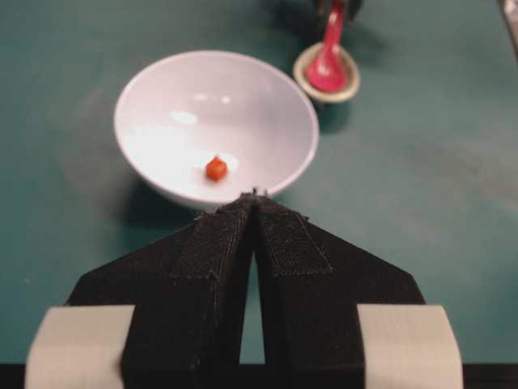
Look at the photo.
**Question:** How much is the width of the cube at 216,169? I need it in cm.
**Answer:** About 1.4 cm

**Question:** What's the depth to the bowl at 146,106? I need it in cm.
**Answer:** About 30.0 cm

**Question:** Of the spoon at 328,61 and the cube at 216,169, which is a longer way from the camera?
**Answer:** The spoon

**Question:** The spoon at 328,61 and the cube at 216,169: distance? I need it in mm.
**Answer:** About 127 mm

